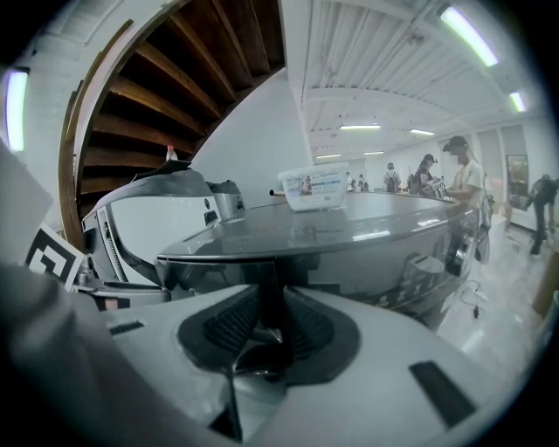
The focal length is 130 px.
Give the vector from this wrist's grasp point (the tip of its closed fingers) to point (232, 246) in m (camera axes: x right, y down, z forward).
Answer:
(-0.039, -0.024, 0.046)

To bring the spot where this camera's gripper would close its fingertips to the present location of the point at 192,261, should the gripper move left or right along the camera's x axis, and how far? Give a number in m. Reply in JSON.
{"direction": "left", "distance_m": 0.090}

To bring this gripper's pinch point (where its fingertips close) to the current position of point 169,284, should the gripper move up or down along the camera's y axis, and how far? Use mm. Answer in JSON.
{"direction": "down", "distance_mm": 39}

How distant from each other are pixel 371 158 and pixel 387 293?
5.845m

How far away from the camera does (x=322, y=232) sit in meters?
0.152

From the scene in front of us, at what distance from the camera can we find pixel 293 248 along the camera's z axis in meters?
0.124

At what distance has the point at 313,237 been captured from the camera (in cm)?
14.5

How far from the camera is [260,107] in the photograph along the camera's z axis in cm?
127.8

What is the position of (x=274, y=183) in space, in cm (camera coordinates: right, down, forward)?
(3.6, -45.4, 151.6)

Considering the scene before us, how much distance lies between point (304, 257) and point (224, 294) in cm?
7.4

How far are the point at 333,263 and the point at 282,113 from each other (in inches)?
71.37

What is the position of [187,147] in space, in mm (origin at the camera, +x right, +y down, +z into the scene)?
(-974, -863, 1262)

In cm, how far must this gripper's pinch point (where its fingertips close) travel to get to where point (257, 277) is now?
2.7

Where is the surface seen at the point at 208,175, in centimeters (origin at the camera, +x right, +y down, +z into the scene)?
(-75.4, -55.5, 144.5)

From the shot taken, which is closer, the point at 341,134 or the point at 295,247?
the point at 295,247

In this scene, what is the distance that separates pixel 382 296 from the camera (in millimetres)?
107

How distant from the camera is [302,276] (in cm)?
12.4

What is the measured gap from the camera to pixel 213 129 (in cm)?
129.5

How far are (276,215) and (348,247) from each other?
230 mm

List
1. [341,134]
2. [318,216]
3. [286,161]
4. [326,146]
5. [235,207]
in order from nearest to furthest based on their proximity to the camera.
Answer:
[318,216] < [235,207] < [286,161] < [341,134] < [326,146]

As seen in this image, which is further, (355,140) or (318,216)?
(355,140)

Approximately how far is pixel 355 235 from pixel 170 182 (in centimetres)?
53.3

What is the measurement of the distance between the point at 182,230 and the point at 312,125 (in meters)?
3.820

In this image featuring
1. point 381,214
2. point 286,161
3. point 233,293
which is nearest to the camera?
point 233,293

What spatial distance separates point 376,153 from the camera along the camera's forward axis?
12.423ft

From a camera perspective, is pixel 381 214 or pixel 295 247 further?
pixel 381 214

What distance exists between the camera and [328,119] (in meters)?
2.593
